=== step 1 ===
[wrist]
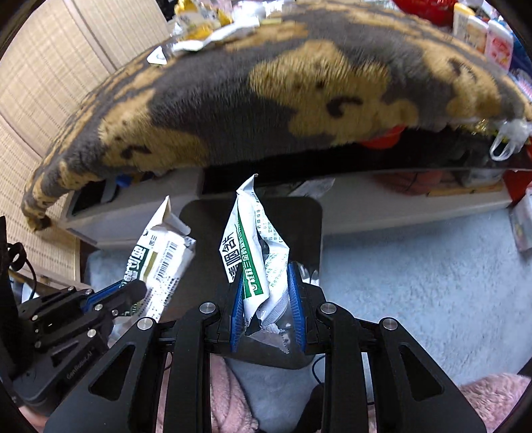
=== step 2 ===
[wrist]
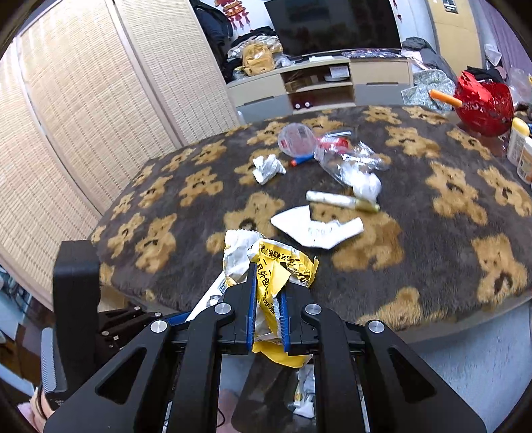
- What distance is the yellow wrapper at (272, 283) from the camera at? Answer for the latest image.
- Approximately 9.9 cm.
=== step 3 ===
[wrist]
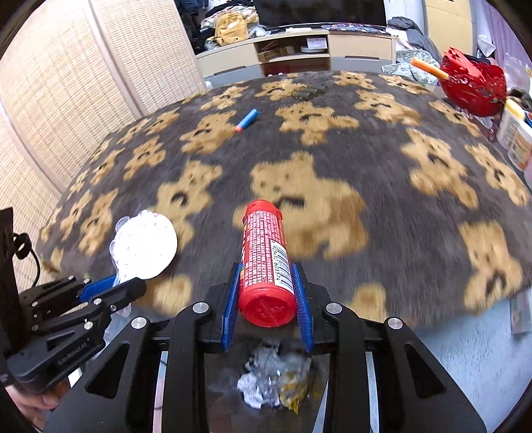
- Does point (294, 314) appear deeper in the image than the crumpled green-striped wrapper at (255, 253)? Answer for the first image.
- No.
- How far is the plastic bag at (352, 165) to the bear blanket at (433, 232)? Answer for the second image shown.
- Approximately 13.8 cm.
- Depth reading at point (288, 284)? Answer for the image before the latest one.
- Approximately 9.7 cm.
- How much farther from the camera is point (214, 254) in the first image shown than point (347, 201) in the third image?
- 6.9 cm.
